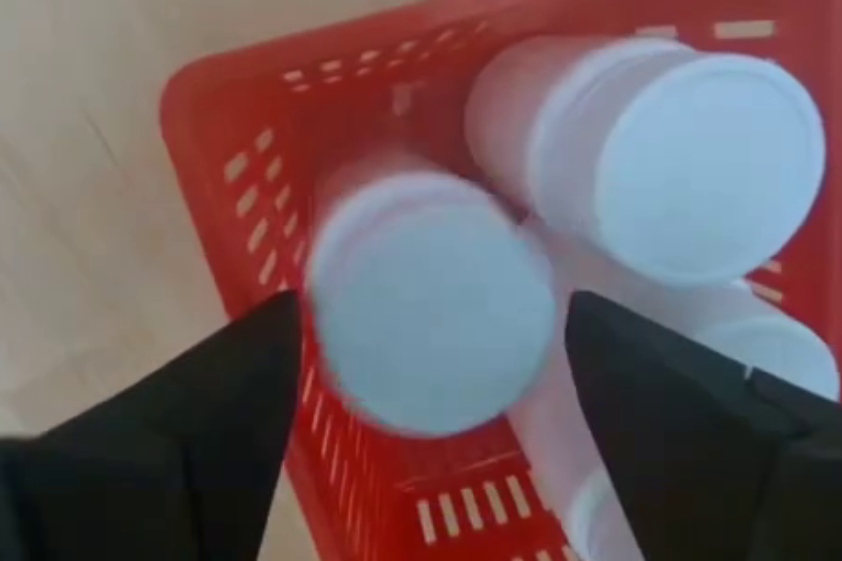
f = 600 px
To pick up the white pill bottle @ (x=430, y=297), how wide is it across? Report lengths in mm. 40 millimeters, roughly.
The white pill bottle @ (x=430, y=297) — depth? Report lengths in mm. I'd say 95 millimeters.
